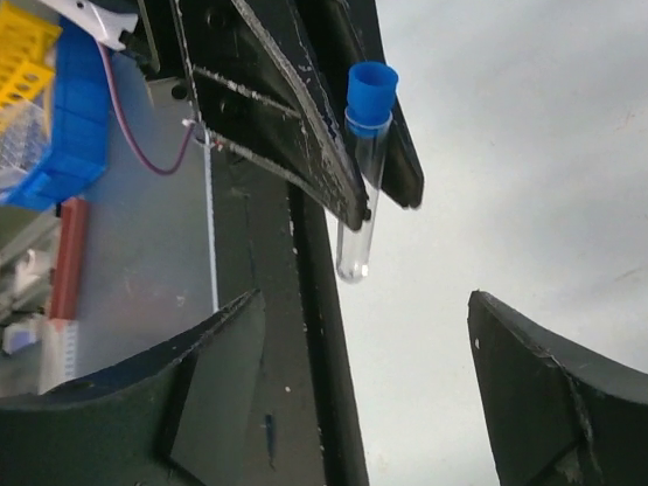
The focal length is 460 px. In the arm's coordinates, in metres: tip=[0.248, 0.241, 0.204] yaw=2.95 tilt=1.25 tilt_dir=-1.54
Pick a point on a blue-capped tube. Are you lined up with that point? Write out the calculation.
Blue-capped tube: pixel (373, 82)
Where the gripper would land, going straight down: (530, 343)
Error right in the picture: about 0.027 m, ignoring height (the point only appears left of the landing spot because of the viewpoint)
Error up in the picture: about 0.051 m
Picture right, in the arm's axes = (cos(yaw), sin(yaw)) = (cos(2.95), sin(2.95)) = (-0.982, 0.190)
Picture up, in the arm's axes = (-sin(yaw), cos(yaw)) = (-0.190, -0.982)
Move = error right * picture right + error up * picture up = 0.027 * (-0.982, 0.190) + 0.051 * (-0.190, -0.982) = (-0.036, -0.045) m
Goal = tip + move = (0.248, 0.241) + (-0.036, -0.045) = (0.212, 0.196) m
Length of the move = sqrt((-0.036)^2 + (-0.045)^2) = 0.058 m
Lined up (within 0.02 m)? 0.058 >= 0.02, so no
